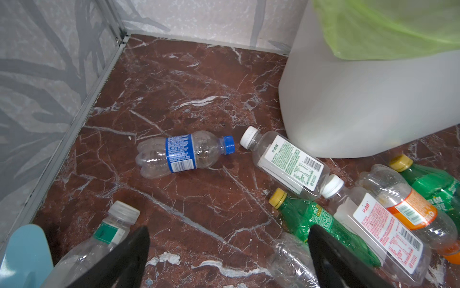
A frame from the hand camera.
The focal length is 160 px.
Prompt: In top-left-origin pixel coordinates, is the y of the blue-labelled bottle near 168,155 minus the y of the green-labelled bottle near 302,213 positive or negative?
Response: Negative

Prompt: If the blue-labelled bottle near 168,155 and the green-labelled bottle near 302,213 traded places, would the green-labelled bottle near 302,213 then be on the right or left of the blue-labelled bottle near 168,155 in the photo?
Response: Left

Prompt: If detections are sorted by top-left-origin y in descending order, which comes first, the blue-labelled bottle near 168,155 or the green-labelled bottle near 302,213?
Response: The green-labelled bottle

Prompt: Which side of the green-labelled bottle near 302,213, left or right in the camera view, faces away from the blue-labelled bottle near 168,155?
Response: Right

